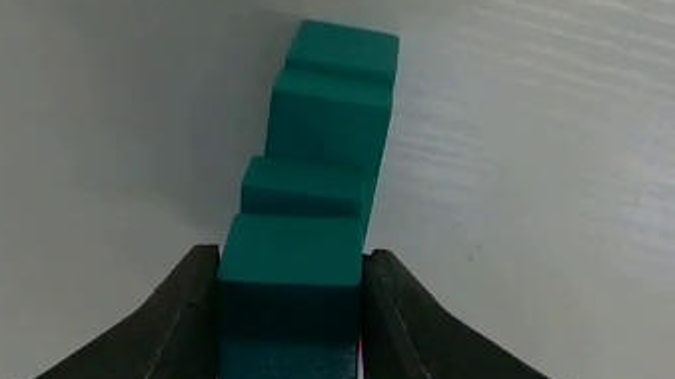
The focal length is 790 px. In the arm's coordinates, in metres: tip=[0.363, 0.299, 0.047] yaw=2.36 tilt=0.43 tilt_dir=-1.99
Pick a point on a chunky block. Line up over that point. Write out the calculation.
Chunky block: at (328, 118)
Spot straight below the gripper: (291, 257)
Gap right in the picture ≈ 0.004 m
Gap up in the picture ≈ 0.018 m
Picture right, in the arm's axes = (cos(yaw), sin(yaw)) = (cos(2.36), sin(2.36)) = (-0.710, 0.704)
Picture up, in the arm's axes = (-sin(yaw), cos(yaw)) = (-0.704, -0.710)
Move = gap right × picture right + gap up × picture up = 0.004 × (-0.710, 0.704) + 0.018 × (-0.704, -0.710) = (-0.016, -0.010) m
New position = tip + move = (0.363, 0.299) + (-0.016, -0.010) = (0.347, 0.289) m
Length of the move = √((-0.016)² + (-0.010)²) = 0.019 m
Lined up to begin with (within 0.02 m)? 0.019 < 0.02, so yes
